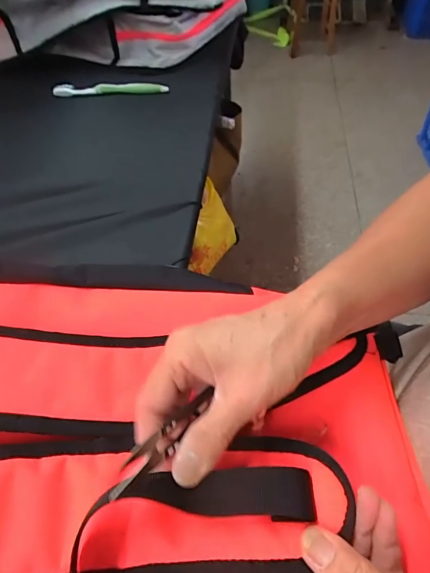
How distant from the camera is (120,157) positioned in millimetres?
754

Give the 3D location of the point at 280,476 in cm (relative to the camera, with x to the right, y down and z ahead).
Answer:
(3.7, 10.7, 21.6)

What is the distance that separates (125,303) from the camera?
339 mm

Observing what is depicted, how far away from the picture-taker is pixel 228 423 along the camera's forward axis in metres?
0.210

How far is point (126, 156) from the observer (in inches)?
29.67

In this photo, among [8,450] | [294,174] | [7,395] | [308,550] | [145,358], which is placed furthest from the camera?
[294,174]

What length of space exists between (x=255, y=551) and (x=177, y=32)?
735 mm

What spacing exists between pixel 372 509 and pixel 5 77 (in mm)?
868

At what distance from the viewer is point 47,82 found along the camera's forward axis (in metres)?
0.727

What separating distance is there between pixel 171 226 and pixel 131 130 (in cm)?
35.2

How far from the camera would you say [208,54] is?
0.833 m

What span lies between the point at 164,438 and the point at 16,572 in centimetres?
9.4

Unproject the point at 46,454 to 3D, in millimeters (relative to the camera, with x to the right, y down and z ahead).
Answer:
(-101, 101, 231)

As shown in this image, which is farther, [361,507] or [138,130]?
[138,130]

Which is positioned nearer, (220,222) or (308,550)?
(308,550)

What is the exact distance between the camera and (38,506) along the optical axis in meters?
0.210

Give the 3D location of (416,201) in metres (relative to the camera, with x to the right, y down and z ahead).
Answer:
(0.162, -0.069, 0.309)

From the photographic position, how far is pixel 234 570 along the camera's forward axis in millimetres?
202

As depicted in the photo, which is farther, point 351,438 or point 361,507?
point 351,438

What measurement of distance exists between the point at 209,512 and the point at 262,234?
4.161ft

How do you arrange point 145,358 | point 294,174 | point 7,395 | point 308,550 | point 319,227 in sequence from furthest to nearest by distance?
point 294,174 > point 319,227 > point 145,358 > point 7,395 > point 308,550

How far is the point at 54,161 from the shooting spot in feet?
2.458

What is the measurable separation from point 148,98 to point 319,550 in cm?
65.8
